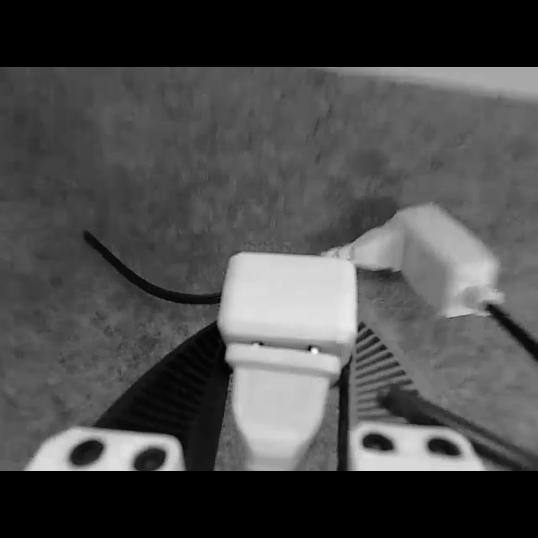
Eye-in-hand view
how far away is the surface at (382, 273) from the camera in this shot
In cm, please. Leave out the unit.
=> 18.7
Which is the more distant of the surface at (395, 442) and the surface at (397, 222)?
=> surface at (397, 222)
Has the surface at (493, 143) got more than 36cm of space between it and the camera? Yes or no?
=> no
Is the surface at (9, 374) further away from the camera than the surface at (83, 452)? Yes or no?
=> yes
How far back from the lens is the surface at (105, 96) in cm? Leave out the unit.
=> 20.7
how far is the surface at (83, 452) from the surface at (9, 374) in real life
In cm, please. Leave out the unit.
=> 12.2
